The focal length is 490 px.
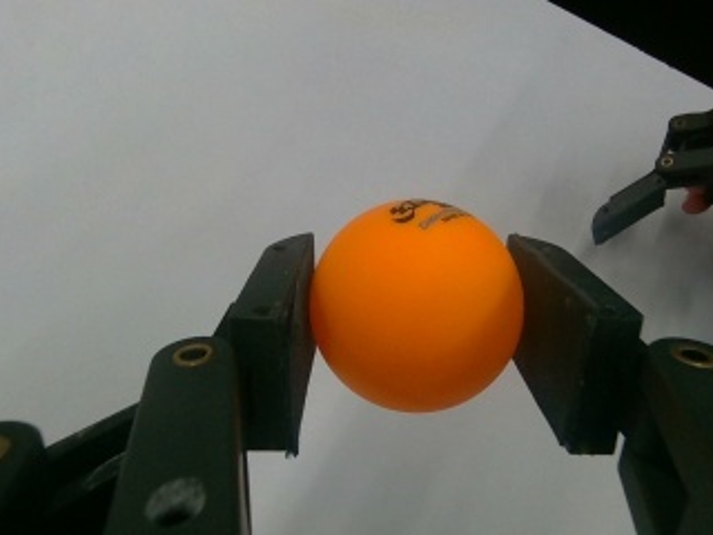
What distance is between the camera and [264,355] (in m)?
0.076

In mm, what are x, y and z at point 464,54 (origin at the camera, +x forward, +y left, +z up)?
(329, -74, 146)

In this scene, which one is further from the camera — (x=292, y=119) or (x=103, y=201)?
(x=292, y=119)

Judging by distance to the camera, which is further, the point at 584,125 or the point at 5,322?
the point at 584,125

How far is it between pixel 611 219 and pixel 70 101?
0.920 ft

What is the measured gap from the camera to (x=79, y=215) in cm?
21.9

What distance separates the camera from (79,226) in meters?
0.216

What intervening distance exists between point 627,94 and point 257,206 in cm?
28.2

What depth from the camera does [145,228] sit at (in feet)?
0.728

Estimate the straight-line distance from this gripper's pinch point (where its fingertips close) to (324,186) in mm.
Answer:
152

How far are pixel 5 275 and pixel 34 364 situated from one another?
4.2 cm

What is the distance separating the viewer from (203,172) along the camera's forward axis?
0.797 feet

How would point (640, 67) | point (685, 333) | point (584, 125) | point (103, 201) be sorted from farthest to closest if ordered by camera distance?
1. point (640, 67)
2. point (584, 125)
3. point (685, 333)
4. point (103, 201)

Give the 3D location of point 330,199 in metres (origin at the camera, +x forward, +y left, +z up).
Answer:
(0.251, 0.013, 0.035)

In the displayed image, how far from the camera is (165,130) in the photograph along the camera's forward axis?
25.0 centimetres

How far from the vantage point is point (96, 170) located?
0.231 m

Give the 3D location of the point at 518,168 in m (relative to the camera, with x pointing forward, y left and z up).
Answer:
(0.289, -0.097, 0.060)

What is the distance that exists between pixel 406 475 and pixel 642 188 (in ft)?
0.581

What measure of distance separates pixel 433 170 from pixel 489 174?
0.035 m

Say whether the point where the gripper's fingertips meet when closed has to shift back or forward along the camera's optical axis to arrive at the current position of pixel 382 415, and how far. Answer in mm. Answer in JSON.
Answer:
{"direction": "forward", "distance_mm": 91}

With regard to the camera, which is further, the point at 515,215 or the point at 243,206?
the point at 515,215

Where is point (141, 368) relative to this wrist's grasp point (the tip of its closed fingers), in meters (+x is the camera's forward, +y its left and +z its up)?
(0.081, 0.096, -0.038)

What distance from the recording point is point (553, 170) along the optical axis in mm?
294

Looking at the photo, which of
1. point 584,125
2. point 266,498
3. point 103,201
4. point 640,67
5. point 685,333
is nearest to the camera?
point 266,498

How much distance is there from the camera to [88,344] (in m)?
0.193

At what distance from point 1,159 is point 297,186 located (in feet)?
0.449

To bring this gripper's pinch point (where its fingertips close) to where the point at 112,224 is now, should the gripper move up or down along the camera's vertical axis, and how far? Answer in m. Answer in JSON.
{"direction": "up", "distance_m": 0.022}
